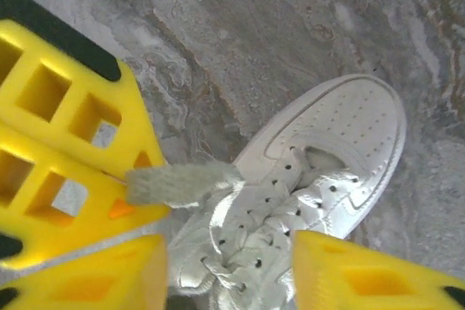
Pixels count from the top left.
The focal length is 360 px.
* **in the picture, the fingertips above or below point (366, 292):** Above
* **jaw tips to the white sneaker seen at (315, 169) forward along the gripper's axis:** 0.11 m
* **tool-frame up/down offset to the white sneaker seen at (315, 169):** Down 0.05 m
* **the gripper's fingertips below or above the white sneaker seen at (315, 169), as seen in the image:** Below
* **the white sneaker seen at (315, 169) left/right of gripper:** Right
